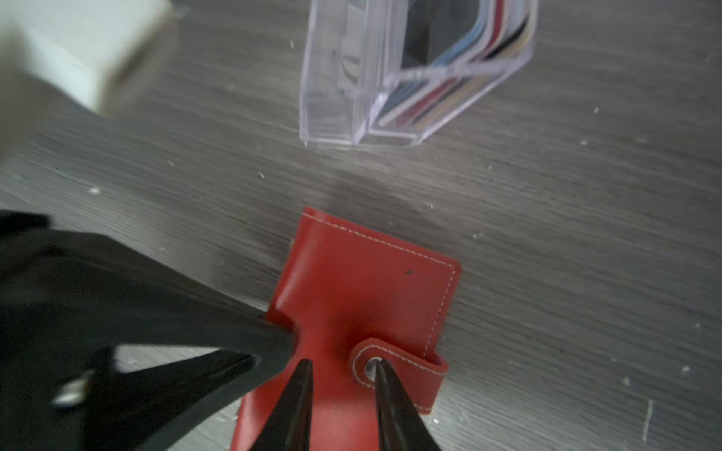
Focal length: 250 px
(1) How far laterally do the gripper fingers have to travel to be aligned with the red card holder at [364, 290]?
Solution: It comes to 9 mm to the right.
(2) Give me the depth of the red card holder.
Solution: 106 mm, roughly.
(3) How far is the red card holder from the tool's pointing line, up or down, in the wrist camera image?
Solution: Estimate: 18 mm up.
